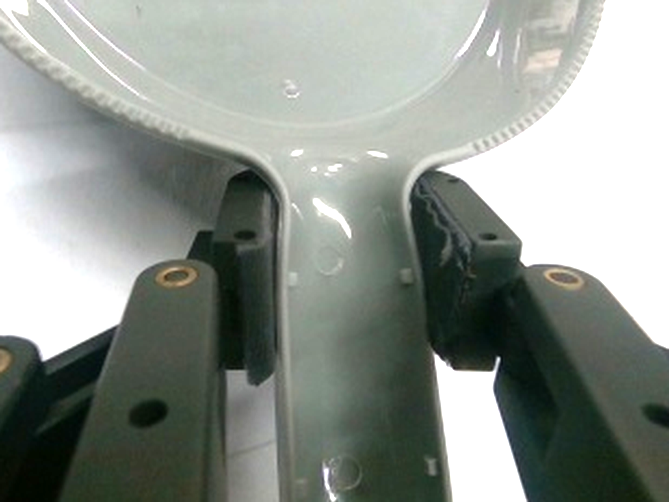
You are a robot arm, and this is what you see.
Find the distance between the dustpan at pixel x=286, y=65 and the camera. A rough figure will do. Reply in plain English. The dustpan at pixel x=286, y=65 sits about 0.13 m away.
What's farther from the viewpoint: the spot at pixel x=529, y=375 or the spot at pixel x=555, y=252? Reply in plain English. The spot at pixel x=555, y=252, by depth.
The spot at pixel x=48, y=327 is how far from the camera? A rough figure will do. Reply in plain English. 0.11 m.
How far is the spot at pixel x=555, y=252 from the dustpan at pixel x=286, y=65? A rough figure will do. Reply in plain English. Straight line: 0.11 m.
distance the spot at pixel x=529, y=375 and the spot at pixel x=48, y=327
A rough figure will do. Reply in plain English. Roughly 0.11 m.
